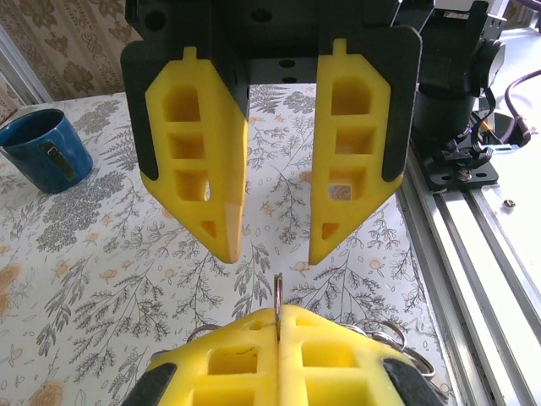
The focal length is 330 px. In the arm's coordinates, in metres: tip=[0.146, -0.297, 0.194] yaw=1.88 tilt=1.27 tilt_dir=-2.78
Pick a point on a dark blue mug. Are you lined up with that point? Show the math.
Dark blue mug: at (40, 141)
Spot straight below the gripper: below the picture
Gap right in the picture ~ -0.307 m
Gap up in the picture ~ 0.303 m
Picture right, in the arm's axes = (cos(yaw), sin(yaw)) = (cos(1.88), sin(1.88)) = (-0.304, 0.953)
Picture up, in the arm's axes = (-sin(yaw), cos(yaw)) = (-0.953, -0.304)
Move = gap right * picture right + gap up * picture up = -0.307 * (-0.304, 0.953) + 0.303 * (-0.953, -0.304) = (-0.195, -0.385) m
New position = tip + move = (0.146, -0.297) + (-0.195, -0.385) = (-0.049, -0.682) m
Distance to move = sqrt((-0.195)**2 + (-0.385)**2) = 0.432 m
Lined up (within 0.02 m)? 0.432 >= 0.02, so no
